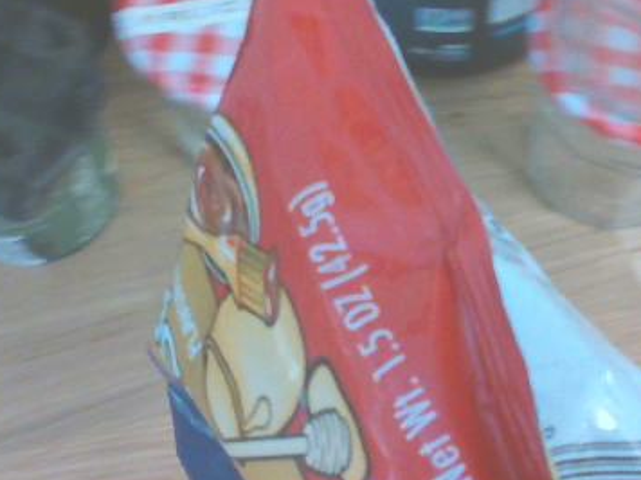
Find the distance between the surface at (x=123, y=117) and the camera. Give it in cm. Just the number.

49.7

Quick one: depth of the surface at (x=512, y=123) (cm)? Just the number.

48.8

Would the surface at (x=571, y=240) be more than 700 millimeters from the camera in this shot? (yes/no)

no

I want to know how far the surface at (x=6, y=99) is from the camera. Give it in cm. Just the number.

40.2

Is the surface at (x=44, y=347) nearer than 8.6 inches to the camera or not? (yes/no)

no

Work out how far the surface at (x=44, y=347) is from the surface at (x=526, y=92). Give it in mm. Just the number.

239

